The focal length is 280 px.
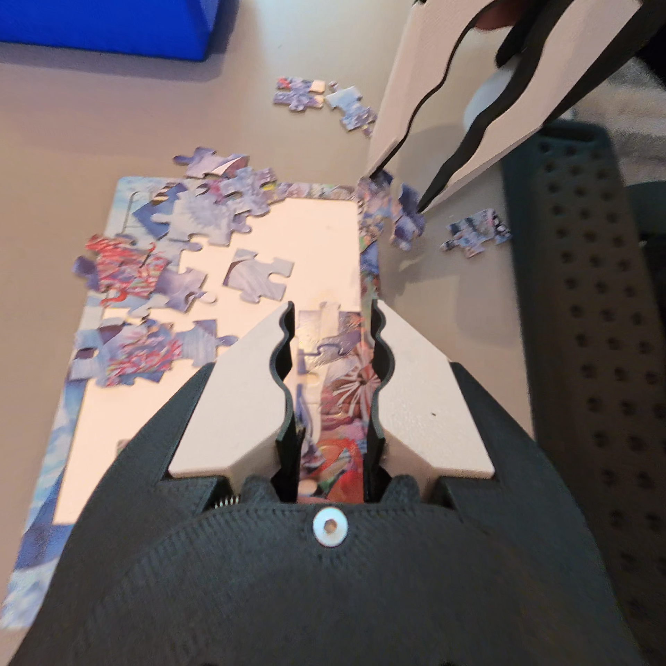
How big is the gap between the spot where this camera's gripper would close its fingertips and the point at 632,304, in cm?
22.7

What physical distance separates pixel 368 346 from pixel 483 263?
0.123 m

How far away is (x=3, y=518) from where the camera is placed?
165 millimetres

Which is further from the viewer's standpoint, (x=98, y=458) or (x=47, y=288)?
(x=47, y=288)

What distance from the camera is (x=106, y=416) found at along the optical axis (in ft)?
0.604

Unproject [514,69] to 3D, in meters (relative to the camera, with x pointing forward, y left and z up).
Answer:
(0.139, -0.091, 0.131)

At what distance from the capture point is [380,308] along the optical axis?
0.405ft

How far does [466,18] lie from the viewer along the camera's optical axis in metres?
0.108

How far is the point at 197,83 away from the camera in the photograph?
0.270 metres

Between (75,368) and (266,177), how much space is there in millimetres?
204

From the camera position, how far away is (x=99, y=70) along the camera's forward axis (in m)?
0.268

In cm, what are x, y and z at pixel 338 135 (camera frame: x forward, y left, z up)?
(26.2, -0.5, 18.5)

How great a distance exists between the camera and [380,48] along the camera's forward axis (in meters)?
0.298

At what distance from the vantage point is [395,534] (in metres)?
0.048

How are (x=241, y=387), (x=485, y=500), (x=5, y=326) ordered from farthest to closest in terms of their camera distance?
1. (x=5, y=326)
2. (x=241, y=387)
3. (x=485, y=500)

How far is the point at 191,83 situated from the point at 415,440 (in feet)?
1.215

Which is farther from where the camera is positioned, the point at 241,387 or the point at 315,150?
the point at 315,150

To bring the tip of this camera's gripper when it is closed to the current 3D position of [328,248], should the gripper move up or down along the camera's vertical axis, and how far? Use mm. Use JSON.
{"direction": "up", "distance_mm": 54}

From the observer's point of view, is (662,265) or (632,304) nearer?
(632,304)

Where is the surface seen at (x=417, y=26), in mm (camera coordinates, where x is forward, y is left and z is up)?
(111, -34, 122)

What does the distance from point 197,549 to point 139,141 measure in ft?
1.065

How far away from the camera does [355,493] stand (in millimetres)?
179

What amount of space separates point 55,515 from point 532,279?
1.175ft

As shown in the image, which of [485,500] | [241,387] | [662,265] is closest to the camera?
[485,500]

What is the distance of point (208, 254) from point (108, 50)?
0.824ft

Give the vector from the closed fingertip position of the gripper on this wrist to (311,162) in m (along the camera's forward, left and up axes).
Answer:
(0.100, 0.020, 0.138)

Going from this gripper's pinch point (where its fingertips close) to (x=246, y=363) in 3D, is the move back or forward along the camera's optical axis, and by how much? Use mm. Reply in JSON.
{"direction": "back", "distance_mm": 59}
